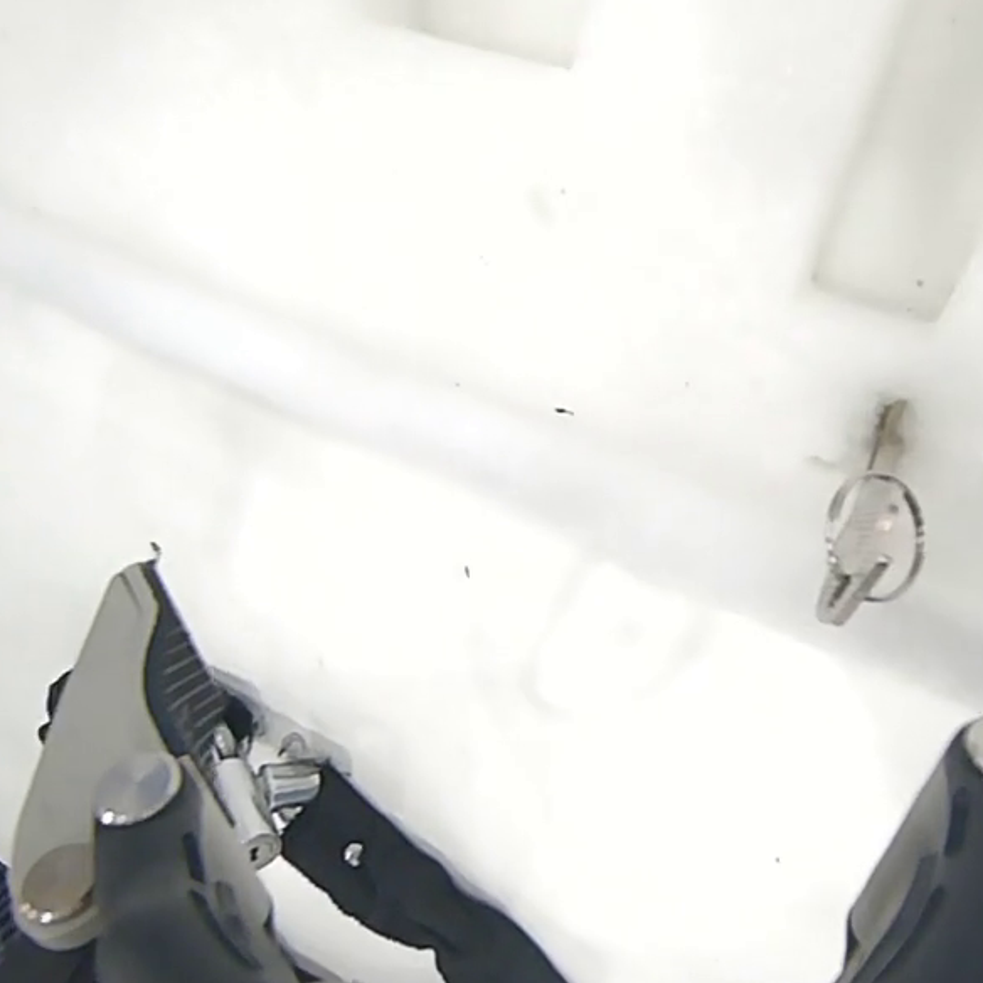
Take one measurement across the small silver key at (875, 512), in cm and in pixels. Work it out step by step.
Real size ~ 1.6 cm
Opposite edges: (829, 508), (922, 518)
Size in pixels = sqrt((922 - 829)**2 + (518 - 508)**2) = 94 px
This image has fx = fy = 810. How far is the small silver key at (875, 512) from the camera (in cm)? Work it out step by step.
Distance = focal length * real size / size in pixels = 810 * 1.6 / 94 = 13.8 cm
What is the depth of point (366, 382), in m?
0.176
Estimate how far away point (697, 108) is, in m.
0.131
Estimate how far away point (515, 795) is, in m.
0.265
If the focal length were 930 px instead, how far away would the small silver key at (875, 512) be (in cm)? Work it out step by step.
Distance = focal length * real size / size in pixels = 930 * 1.6 / 94 = 15.8 cm
